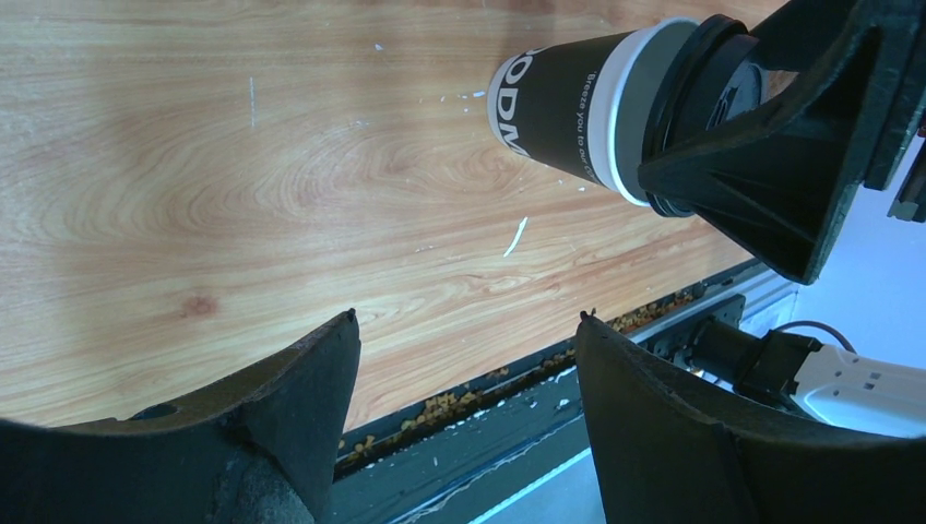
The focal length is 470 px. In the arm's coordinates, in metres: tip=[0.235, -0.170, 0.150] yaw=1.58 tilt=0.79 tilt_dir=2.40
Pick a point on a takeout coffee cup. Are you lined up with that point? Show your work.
Takeout coffee cup: at (570, 95)
Where the gripper would land, going straight down: (318, 223)
Error right in the image: about 0.105 m
Error up in the image: about 0.069 m
Image right, in the arm's axes = (cos(yaw), sin(yaw)) = (cos(1.58), sin(1.58)) = (-0.009, 1.000)
Image up, in the arm's axes = (-sin(yaw), cos(yaw)) = (-1.000, -0.009)
Move = error right * image right + error up * image up = 0.105 * (-0.009, 1.000) + 0.069 * (-1.000, -0.009) = (-0.070, 0.104) m
Goal = tip + move = (0.235, -0.170) + (-0.070, 0.104) = (0.165, -0.066) m
Distance to move = sqrt((-0.070)^2 + 0.104^2) = 0.125 m
Lined up (within 0.02 m)? 0.125 >= 0.02, so no
